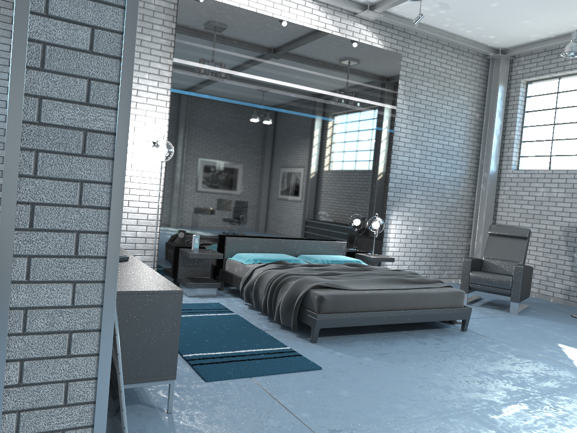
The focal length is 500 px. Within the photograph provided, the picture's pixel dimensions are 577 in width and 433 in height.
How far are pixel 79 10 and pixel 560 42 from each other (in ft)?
26.0

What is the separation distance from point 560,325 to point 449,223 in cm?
282

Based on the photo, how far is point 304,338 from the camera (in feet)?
14.5

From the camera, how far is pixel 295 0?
670 centimetres

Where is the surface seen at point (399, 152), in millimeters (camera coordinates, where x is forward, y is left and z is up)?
(7794, -1736, 998)

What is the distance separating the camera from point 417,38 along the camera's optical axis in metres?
7.79

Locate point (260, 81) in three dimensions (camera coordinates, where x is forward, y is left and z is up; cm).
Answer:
(638, 36, 172)

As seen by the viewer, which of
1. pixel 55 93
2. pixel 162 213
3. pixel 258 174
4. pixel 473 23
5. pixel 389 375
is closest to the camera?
pixel 55 93

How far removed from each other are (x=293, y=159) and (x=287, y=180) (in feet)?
0.97

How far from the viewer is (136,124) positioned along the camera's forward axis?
5828 millimetres

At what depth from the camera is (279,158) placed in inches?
260

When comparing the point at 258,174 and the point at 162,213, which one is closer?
the point at 162,213

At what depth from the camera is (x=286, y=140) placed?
6.63m

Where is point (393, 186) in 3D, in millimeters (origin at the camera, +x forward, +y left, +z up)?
(7783, -1628, 461)

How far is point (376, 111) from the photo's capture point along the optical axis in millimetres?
7318

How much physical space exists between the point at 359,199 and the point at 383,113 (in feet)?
4.40

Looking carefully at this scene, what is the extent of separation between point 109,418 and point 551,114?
26.7ft

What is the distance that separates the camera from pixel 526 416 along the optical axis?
313cm

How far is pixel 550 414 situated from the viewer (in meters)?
3.21

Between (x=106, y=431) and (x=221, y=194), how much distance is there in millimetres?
4296

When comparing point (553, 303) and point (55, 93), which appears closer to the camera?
point (55, 93)

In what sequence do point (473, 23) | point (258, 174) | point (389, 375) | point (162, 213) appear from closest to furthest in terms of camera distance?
point (389, 375)
point (162, 213)
point (258, 174)
point (473, 23)
